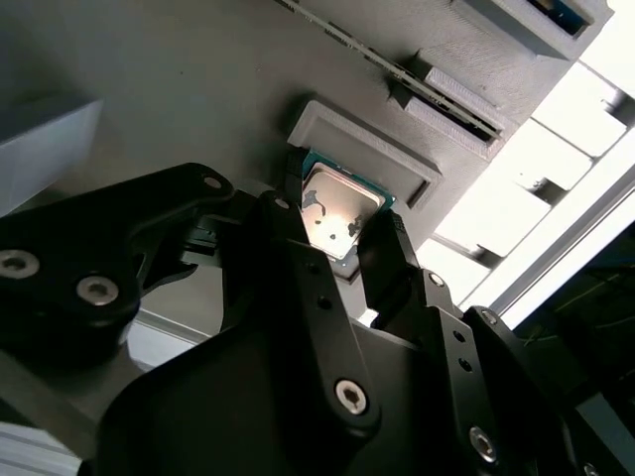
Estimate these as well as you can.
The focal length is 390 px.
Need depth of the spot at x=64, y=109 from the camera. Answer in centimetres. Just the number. 13.4
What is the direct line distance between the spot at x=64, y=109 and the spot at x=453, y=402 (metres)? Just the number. 0.148
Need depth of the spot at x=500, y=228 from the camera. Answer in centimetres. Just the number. 17.9
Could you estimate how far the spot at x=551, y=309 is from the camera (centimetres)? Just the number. 126.5
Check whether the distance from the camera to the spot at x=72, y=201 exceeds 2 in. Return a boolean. true
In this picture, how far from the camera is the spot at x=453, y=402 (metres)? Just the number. 0.073
